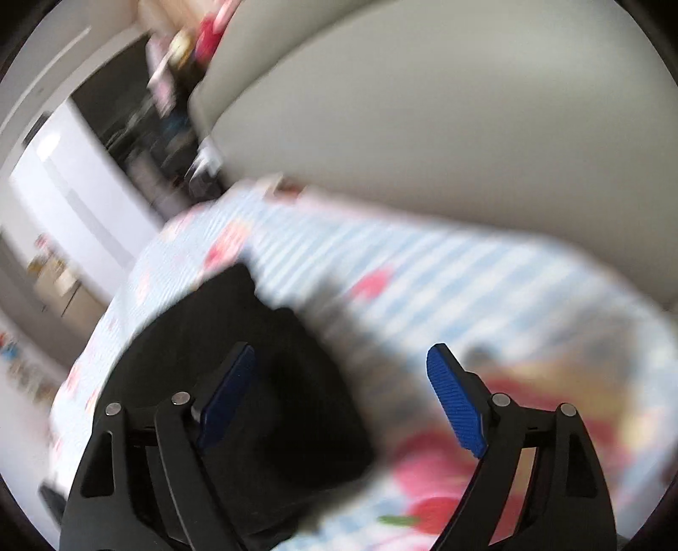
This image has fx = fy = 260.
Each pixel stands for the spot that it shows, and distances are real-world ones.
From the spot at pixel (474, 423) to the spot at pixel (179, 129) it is 2.1 m.
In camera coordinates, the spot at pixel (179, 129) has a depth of 1.4 m.
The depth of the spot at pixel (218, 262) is 0.5 m.
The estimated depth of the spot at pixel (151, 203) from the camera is 1.5 m.
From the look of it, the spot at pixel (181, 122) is 1.4 m from the camera.
